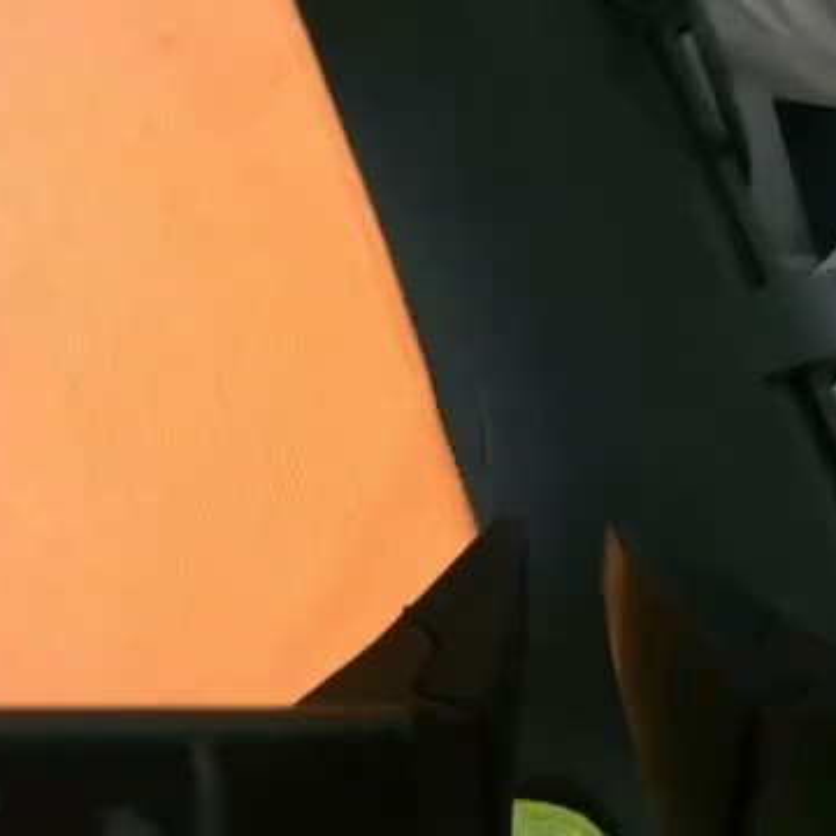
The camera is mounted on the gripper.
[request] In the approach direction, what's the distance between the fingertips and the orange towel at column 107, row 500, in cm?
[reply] 8.8
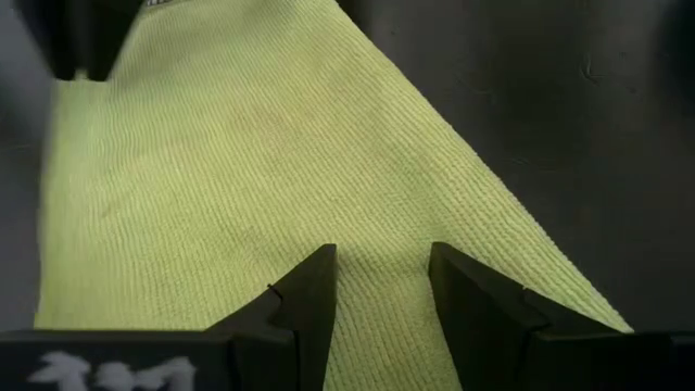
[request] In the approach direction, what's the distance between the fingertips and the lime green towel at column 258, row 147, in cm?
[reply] 4.8
